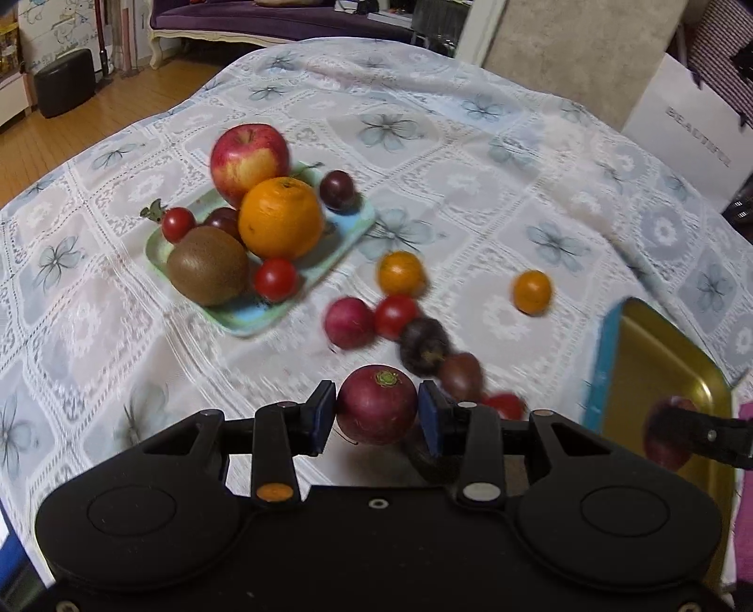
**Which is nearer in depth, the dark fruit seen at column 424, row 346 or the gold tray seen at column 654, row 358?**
The dark fruit

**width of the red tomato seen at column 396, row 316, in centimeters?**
3.5 centimeters

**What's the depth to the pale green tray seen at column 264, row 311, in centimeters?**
25.1 centimeters

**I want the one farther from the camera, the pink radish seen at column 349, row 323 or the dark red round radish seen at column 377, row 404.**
The pink radish

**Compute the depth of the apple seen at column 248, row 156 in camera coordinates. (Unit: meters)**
0.253 meters

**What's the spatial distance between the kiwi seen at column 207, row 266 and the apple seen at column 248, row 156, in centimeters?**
10.2 centimeters

